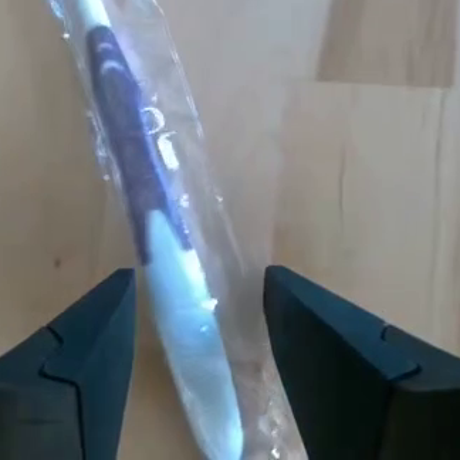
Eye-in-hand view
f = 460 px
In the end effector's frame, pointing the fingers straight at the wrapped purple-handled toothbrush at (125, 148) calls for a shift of 0.020 m left and 0.029 m up.
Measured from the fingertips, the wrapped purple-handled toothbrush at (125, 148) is 0.037 m away.
